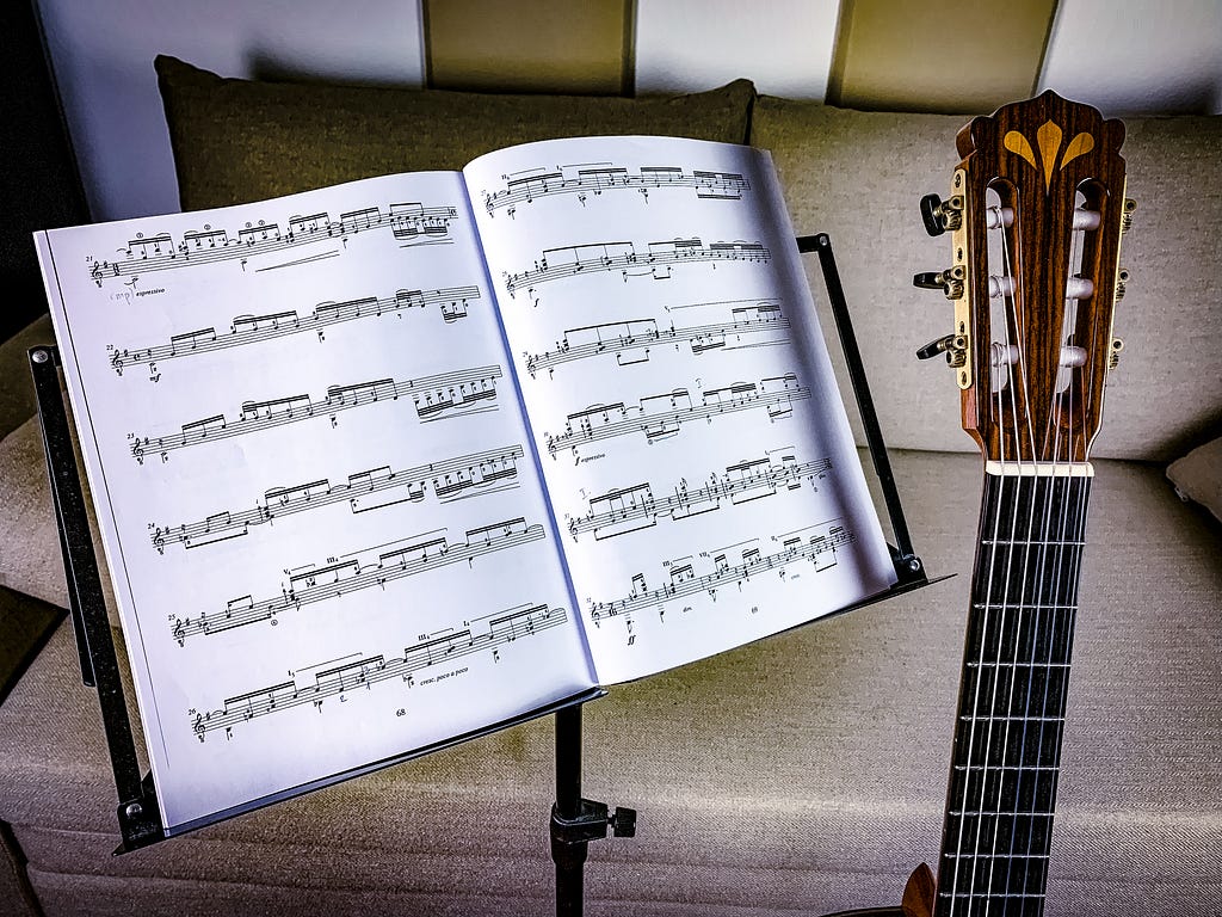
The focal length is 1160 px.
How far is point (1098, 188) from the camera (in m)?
0.649
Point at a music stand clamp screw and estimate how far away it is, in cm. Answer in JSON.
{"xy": [588, 828], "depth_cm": 69.7}
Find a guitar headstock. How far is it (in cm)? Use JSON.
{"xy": [1034, 274], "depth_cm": 64.7}
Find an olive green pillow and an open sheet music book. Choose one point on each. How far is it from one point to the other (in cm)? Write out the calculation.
Olive green pillow: pixel (389, 130), depth ≈ 105.2 cm
Open sheet music book: pixel (452, 449), depth ≈ 61.6 cm
Difference across the image ≈ 31.6 cm
Depth difference = 105.2 - 61.6 = 43.6 cm
Straight-line distance = √(difference across the image² + depth difference²) = √(31.6² + 43.6²) = 53.8 cm
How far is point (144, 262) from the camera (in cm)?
59.3
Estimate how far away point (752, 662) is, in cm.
92.0
